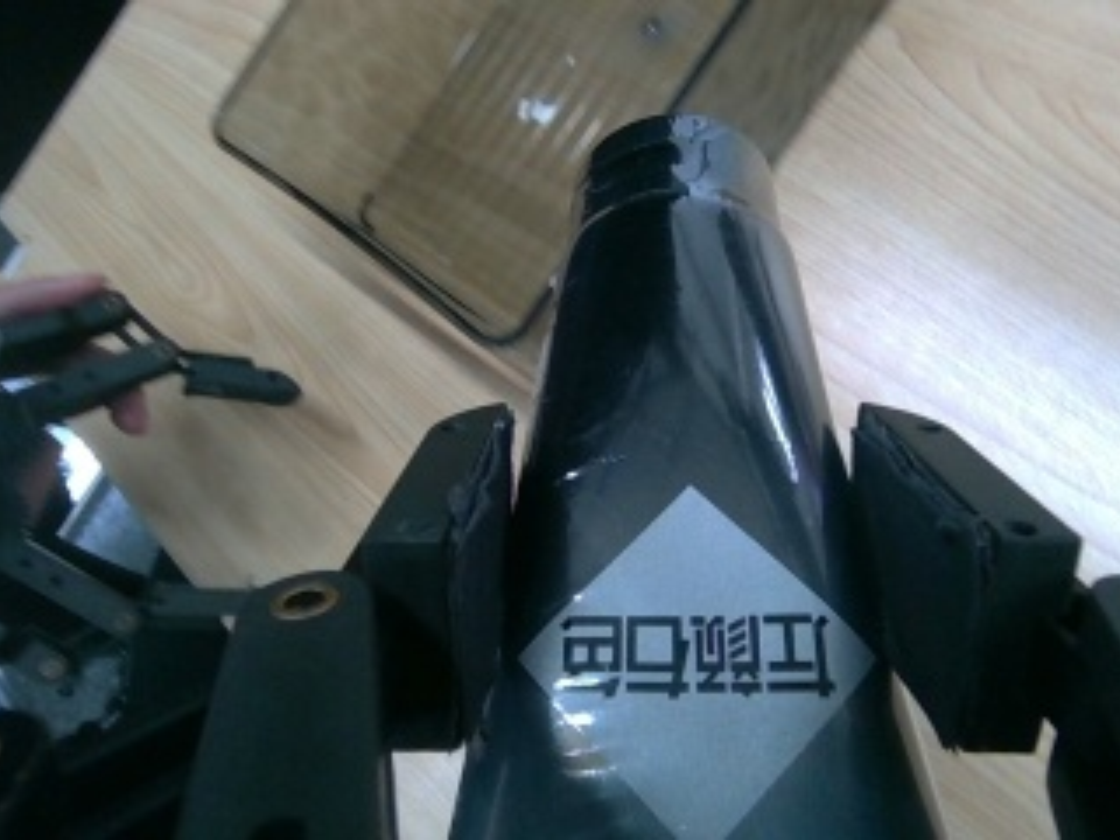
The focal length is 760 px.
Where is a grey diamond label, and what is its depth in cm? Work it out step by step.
Position in the image: (694, 663)
Edges: (606, 764), (786, 569)
Size in pixels = sqrt((786 - 606)**2 + (764 - 569)**2) = 265 px
Actual size ~ 2.8 cm
Distance = focal length * actual size / size in pixels = 760 * 2.8 / 265 = 8.0 cm
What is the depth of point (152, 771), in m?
0.062
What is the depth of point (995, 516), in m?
0.073
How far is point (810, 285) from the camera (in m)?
0.255
